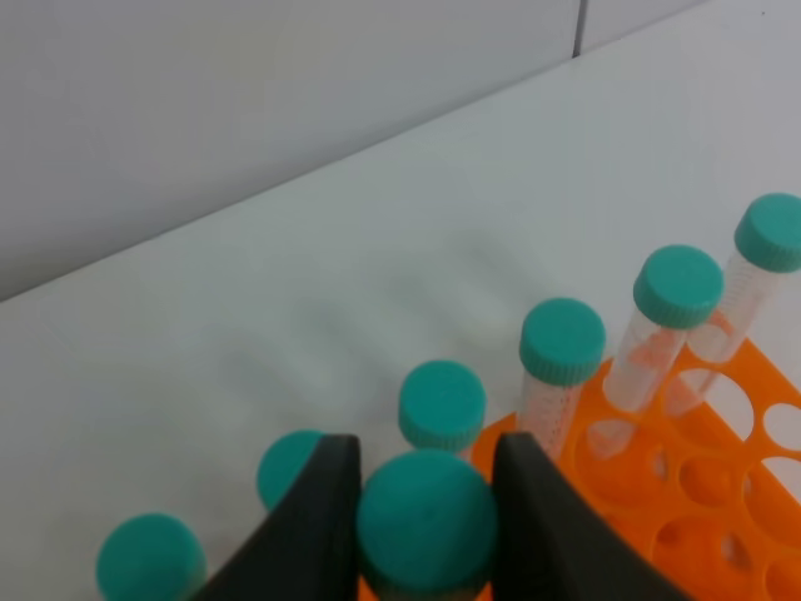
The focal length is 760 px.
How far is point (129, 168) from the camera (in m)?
0.35
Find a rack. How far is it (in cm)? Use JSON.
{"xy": [700, 500], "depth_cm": 24.0}
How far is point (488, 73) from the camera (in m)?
0.43
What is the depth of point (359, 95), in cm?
39.3
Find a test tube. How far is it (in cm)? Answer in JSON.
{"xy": [426, 523], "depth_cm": 10.2}
